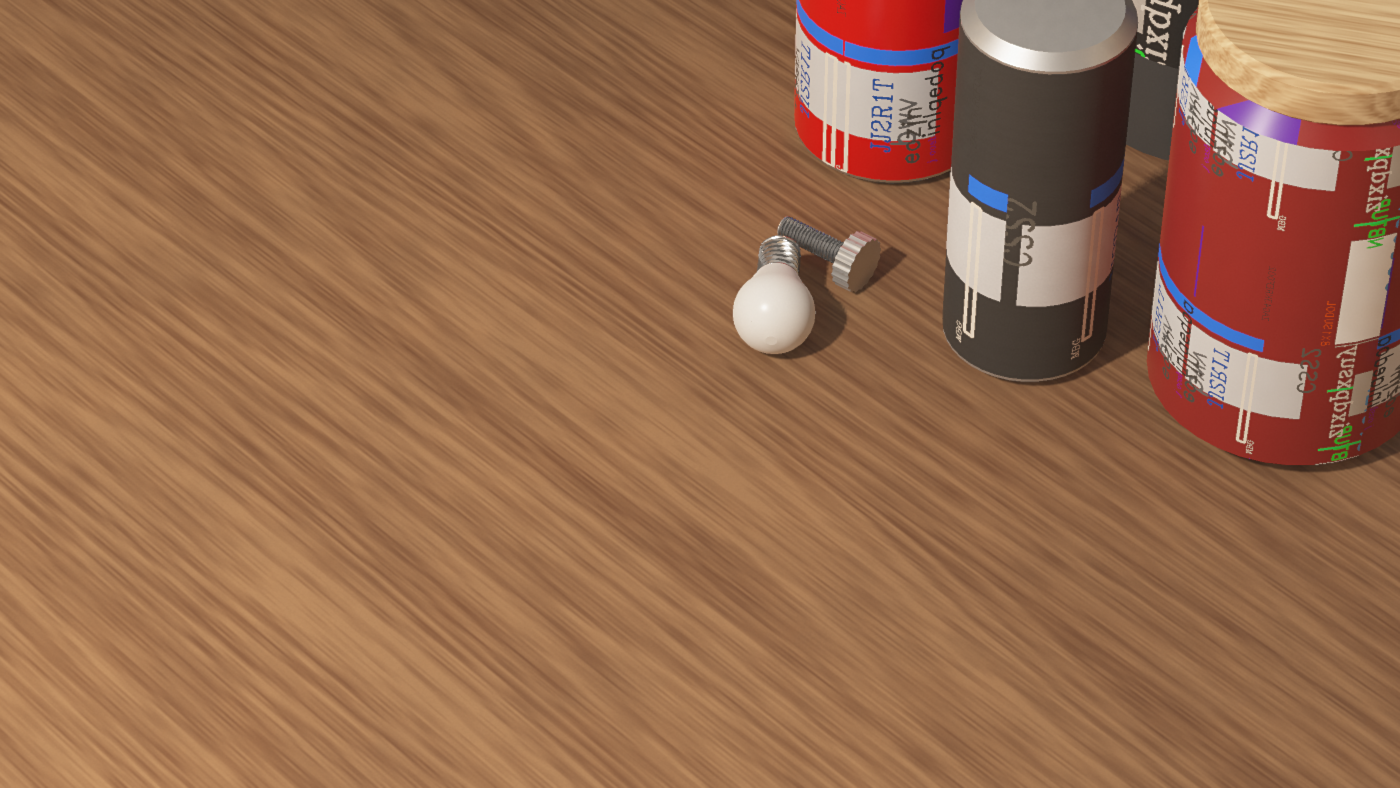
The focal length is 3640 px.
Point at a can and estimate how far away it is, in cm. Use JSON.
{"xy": [1036, 182], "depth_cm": 109.8}
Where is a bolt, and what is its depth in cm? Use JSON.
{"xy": [844, 256], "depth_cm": 118.1}
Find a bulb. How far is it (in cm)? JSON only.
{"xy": [775, 300], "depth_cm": 115.3}
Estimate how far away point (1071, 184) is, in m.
1.100
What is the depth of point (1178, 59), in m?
1.210
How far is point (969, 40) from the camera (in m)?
1.081
